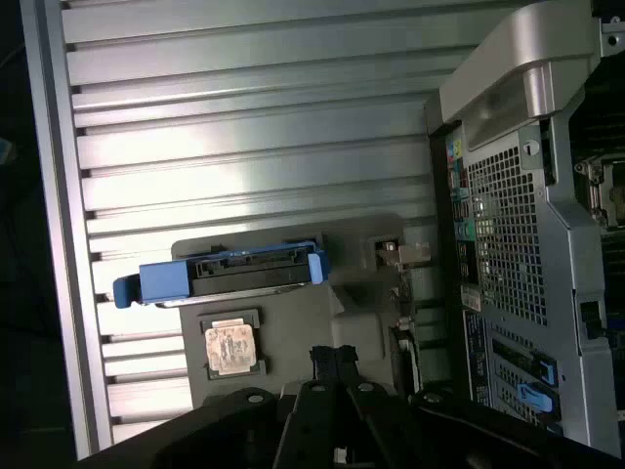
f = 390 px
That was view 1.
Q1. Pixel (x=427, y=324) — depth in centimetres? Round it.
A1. 36 cm.

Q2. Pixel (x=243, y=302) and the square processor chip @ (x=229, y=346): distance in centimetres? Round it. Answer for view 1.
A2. 4 cm.

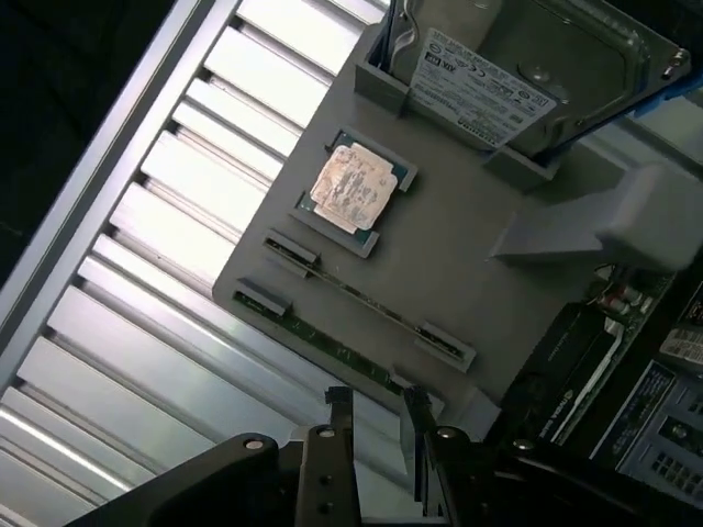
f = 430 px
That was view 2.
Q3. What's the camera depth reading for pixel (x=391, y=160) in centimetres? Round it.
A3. 26 cm.

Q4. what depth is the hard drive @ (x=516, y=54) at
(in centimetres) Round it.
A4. 16 cm.

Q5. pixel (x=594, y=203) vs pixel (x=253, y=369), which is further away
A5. Pixel (x=253, y=369).

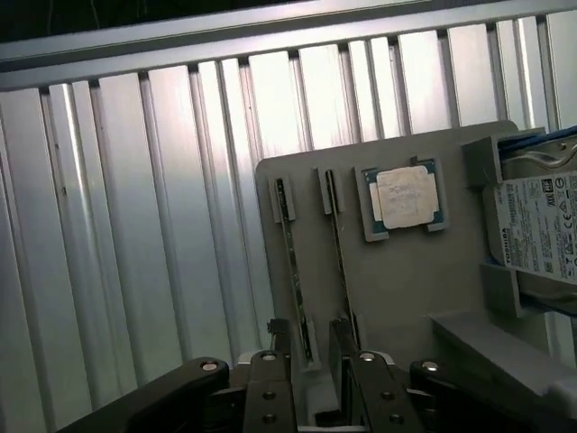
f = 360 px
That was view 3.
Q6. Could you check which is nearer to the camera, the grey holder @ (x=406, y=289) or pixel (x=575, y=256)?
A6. Pixel (x=575, y=256).

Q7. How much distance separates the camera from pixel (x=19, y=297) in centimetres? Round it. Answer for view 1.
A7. 119 cm.

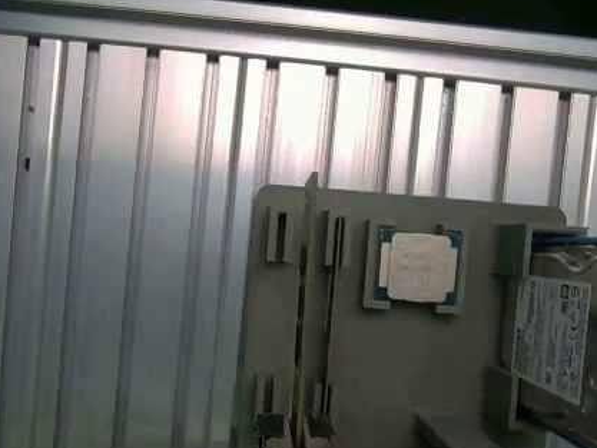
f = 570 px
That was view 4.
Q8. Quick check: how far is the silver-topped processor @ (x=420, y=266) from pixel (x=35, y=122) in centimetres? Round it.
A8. 27 cm.

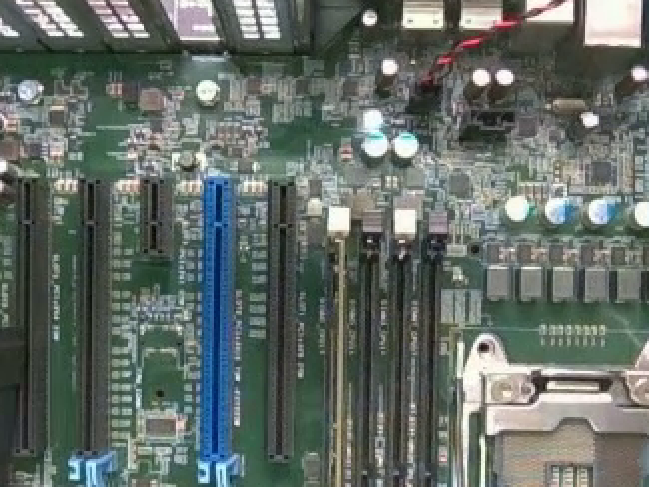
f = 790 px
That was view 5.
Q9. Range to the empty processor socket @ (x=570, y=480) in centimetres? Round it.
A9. 25 cm.

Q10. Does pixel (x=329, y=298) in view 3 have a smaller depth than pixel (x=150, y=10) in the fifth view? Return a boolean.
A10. False

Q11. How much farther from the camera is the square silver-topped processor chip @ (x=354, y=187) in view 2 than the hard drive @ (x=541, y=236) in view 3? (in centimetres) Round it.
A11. 5 cm.

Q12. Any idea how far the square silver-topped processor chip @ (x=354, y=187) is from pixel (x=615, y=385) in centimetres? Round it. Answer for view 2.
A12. 21 cm.

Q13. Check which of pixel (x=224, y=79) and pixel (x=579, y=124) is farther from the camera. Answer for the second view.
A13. Pixel (x=224, y=79).

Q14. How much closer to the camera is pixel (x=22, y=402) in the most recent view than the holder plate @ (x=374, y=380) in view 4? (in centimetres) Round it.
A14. 12 cm.

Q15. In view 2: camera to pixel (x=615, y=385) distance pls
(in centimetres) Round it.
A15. 27 cm.

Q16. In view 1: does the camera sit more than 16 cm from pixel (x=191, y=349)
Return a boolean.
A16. True

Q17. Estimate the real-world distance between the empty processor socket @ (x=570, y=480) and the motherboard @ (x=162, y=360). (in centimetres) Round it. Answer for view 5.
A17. 14 cm.

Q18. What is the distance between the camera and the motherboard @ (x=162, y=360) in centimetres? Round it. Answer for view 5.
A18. 26 cm.

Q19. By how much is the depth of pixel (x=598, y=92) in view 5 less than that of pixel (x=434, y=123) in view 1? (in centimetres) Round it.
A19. 6 cm.

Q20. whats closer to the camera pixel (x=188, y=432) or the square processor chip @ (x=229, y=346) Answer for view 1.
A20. Pixel (x=188, y=432).

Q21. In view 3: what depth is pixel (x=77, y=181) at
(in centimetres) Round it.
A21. 28 cm.

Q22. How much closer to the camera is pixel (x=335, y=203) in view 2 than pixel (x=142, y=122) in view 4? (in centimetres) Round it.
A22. 12 cm.

